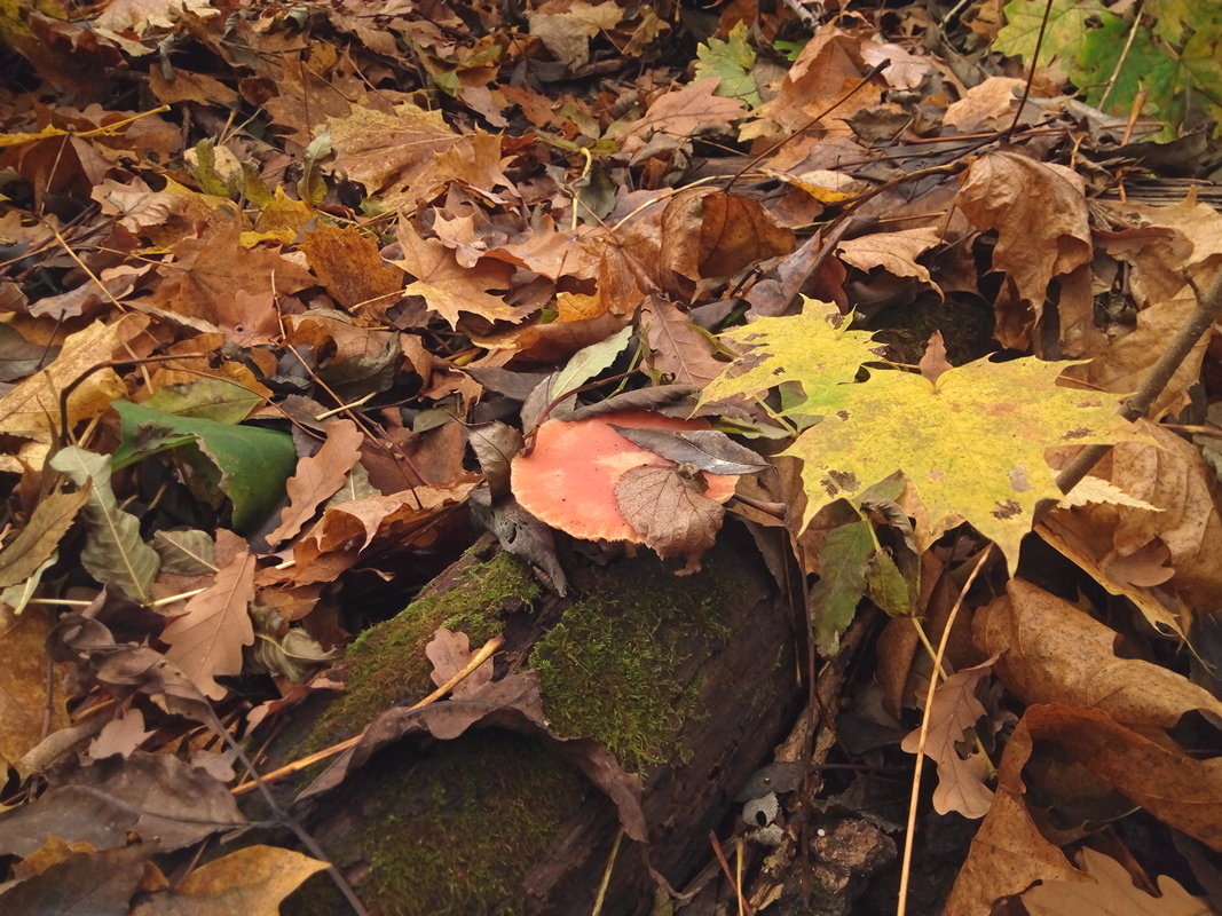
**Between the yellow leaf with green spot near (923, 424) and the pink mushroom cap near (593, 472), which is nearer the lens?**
the yellow leaf with green spot

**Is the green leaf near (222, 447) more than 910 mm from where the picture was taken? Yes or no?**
no

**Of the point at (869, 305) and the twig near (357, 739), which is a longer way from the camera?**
the point at (869, 305)

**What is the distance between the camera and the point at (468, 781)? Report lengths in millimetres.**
roughly 299 mm

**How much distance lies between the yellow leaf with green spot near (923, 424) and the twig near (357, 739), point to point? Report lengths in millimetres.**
roughly 193 mm

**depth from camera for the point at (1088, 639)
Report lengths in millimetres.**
roughly 345 mm

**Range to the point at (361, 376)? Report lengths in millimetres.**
roughly 455 mm

